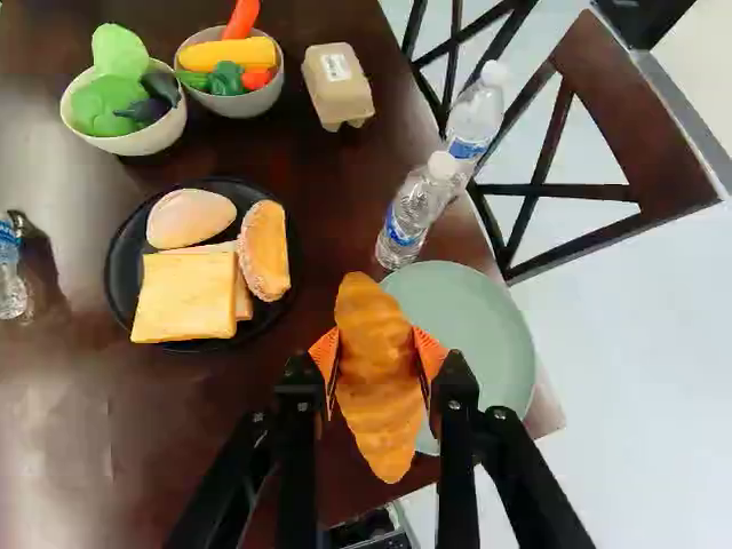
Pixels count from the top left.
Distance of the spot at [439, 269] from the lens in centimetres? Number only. 41.0
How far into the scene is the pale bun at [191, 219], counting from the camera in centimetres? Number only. 35.3
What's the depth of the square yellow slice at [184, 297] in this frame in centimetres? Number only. 32.8
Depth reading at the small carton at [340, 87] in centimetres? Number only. 43.0
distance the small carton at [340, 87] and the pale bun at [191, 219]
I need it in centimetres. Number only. 30.3
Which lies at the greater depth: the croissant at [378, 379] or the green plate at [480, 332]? green plate
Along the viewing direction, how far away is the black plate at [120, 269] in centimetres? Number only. 35.8
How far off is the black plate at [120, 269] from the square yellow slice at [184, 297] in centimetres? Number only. 12.0
